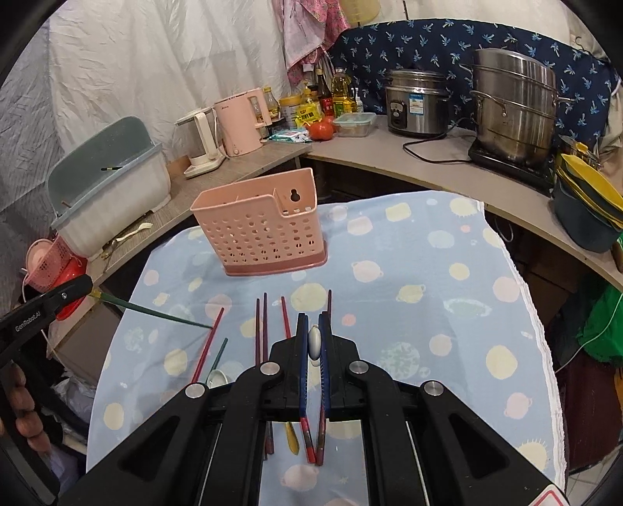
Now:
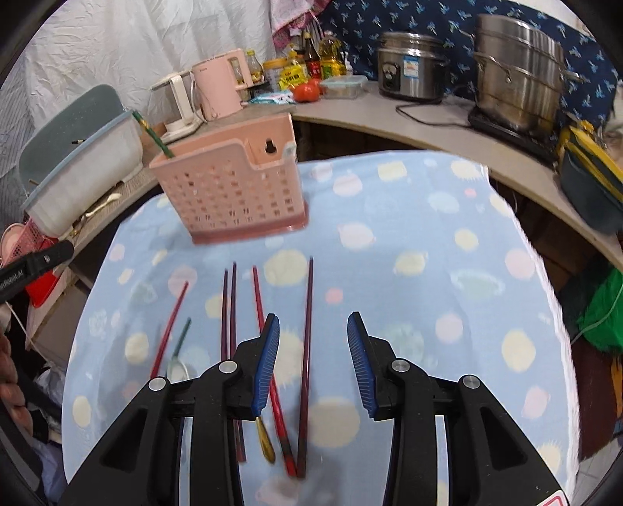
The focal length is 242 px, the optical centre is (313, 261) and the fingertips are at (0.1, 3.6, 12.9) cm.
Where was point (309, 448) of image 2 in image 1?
[327, 440]
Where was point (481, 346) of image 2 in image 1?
[468, 359]
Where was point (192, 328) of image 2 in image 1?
[229, 346]
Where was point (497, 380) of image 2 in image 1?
[481, 387]
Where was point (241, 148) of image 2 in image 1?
[272, 200]
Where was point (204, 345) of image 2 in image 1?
[239, 360]
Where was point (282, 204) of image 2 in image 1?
[306, 245]
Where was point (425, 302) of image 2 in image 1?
[422, 323]
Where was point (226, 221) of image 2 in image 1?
[257, 258]
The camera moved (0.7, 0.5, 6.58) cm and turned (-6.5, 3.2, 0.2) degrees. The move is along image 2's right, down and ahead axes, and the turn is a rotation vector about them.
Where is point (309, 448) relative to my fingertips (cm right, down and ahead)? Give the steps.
In image 1: (327, 440)
Lens distortion: noticeable, but triangulation still works here
With the camera's turn undone = (327, 440) rotated by (6.5, -3.2, -0.2) degrees = (313, 400)
Shift in y = 400 − 448 = -48 px
Pixels from centre = 400 − 261 = 139 px
Depth = (focal length × move down − pixels from centre × move ahead) / shift = (242 × 0.5 − 139 × 6.58) / (-48) = (121 − 914.62) / (-48) = -793.62 / (-48) = 16.5 cm
Right of the camera ≈ -0.3 cm
Down from the camera ≈ 16.3 cm
From the fingertips = (right, down, depth) − fingertips = (-0.3, 16.3, 16.5) − (0.1, 3.6, 12.9) = (-0.4, 12.7, 3.6) cm
Would closing now pinch that exact spot? no
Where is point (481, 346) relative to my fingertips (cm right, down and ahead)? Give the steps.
In image 1: (468, 359)
Lens distortion: noticeable, but triangulation still works here
With the camera's turn undone = (468, 359) rotated by (6.5, -3.2, -0.2) degrees = (445, 325)
Shift in x = 445 − 481 = -36 px
Pixels from centre = 445 − 313 = 132 px
Depth = (focal length × move right − pixels from centre × move ahead) / shift = (242 × 0.7 − 132 × 6.58) / (-36) = (169.4 − 868.56) / (-36) = -699.16 / (-36) = 19.4 cm
Right of the camera ≈ 17.3 cm
Down from the camera ≈ 8.7 cm
From the fingertips = (right, down, depth) − fingertips = (17.3, 8.7, 19.4) − (0.1, 3.6, 12.9) = (17.2, 5.1, 6.5) cm
Would closing now pinch that exact spot? no
